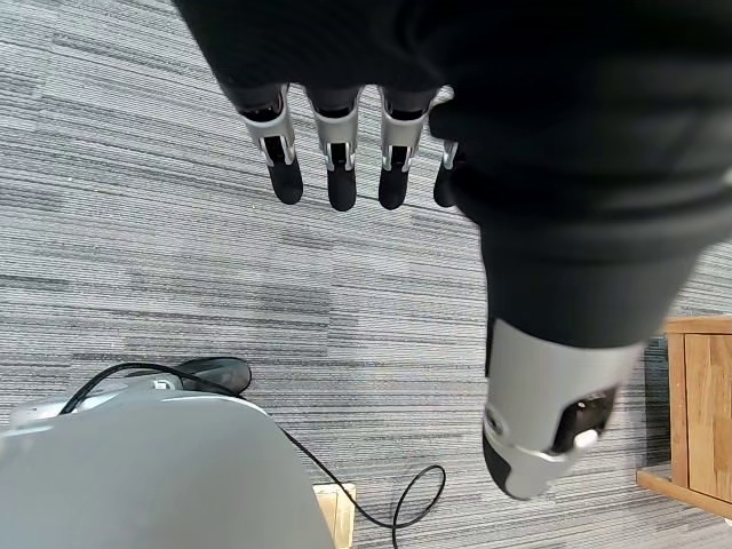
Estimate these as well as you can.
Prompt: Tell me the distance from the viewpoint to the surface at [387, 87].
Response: approx. 8.6 cm

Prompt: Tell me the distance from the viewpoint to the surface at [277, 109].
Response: approx. 11.0 cm

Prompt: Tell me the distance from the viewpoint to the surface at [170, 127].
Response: approx. 58.1 cm

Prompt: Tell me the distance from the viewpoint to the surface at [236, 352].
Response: approx. 58.6 cm

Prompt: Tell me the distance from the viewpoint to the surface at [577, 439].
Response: approx. 11.4 cm

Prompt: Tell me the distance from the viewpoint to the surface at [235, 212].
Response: approx. 60.3 cm

